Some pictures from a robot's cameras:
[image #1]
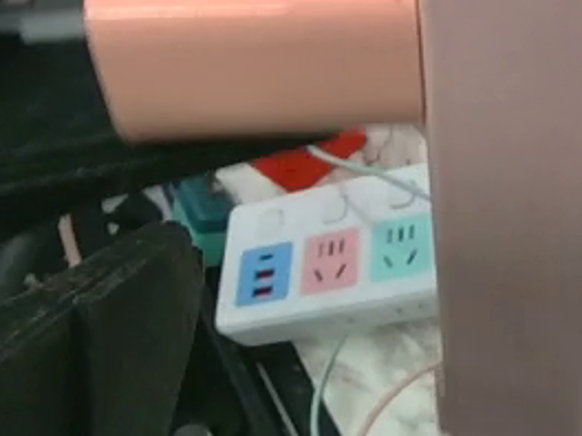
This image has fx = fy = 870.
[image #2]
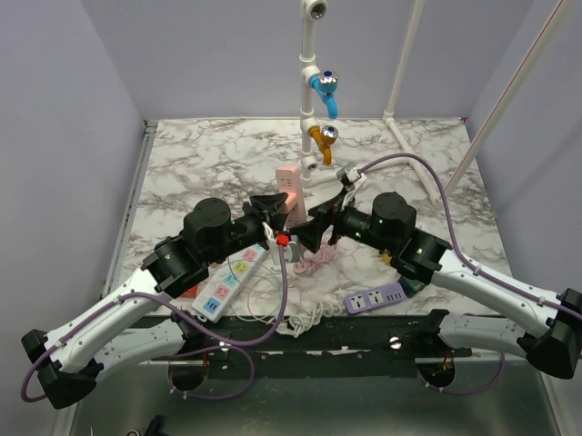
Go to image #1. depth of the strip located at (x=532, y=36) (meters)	0.103
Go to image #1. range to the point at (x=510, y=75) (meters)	0.107
